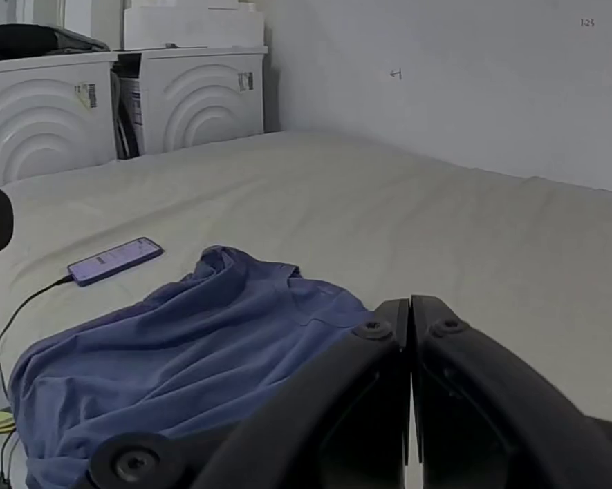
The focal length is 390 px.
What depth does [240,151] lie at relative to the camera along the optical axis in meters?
1.22

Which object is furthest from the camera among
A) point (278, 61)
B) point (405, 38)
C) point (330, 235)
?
point (278, 61)

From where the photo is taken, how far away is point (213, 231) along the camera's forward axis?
29.07 inches

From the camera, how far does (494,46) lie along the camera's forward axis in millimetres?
957

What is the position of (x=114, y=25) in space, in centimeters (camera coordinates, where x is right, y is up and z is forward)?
(-109.6, 103.9, 175.4)

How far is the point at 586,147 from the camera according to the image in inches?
34.61

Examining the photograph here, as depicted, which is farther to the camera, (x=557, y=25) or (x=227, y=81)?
(x=227, y=81)

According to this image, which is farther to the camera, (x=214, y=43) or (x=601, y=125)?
(x=214, y=43)

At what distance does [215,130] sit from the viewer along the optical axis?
148.3 centimetres

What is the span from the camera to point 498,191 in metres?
0.86

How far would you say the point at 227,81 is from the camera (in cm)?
144.1

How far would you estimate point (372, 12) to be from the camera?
1210 millimetres

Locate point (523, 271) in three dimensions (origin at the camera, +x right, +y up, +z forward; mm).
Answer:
(328, -57, 550)

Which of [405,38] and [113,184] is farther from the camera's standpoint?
[405,38]

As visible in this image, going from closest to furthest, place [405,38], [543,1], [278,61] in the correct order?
[543,1], [405,38], [278,61]

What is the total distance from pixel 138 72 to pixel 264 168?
1.961ft

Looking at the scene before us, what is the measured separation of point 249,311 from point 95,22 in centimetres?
194.2

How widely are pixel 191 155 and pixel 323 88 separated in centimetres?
64.2

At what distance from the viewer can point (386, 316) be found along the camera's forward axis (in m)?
0.10

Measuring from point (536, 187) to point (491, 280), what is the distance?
48.5 cm

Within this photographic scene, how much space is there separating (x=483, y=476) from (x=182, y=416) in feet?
1.14

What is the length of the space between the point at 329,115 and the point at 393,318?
1527 mm

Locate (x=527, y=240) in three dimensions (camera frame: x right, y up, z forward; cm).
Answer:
(39.0, -0.9, 63.1)
